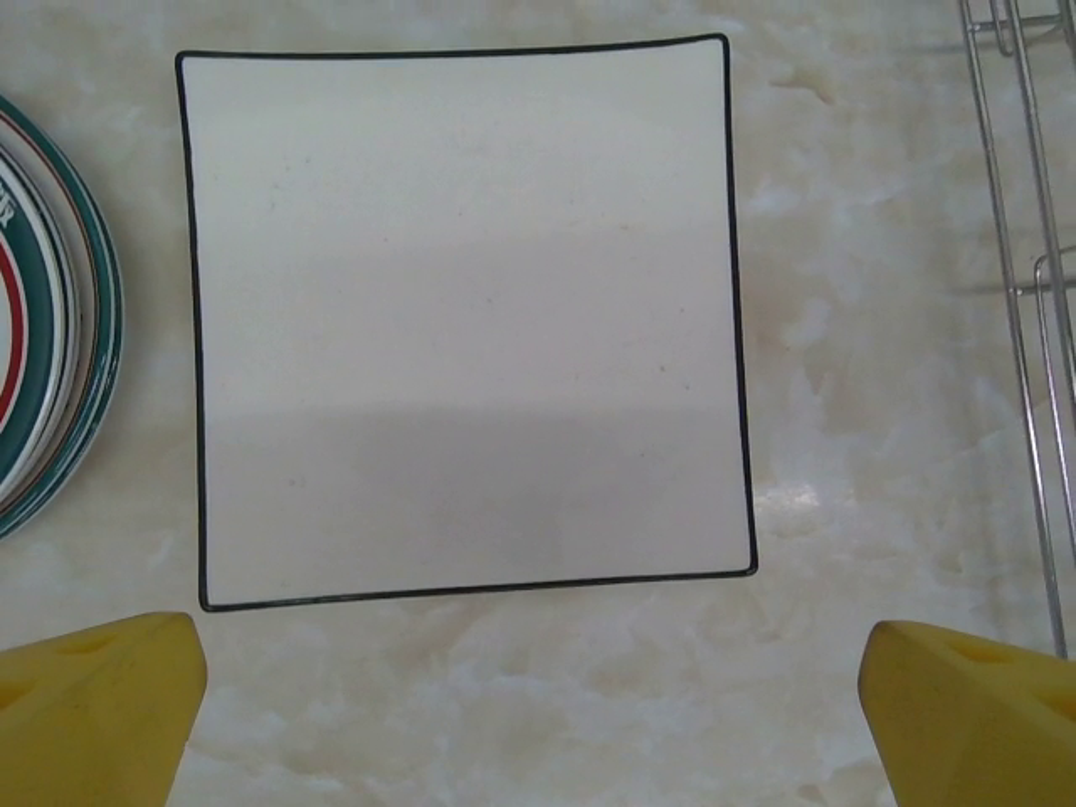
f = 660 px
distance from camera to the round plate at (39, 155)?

23.9 centimetres

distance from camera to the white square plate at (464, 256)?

27.7 centimetres

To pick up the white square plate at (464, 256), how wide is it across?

22.6 centimetres

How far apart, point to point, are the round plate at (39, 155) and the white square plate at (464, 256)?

16.0 centimetres

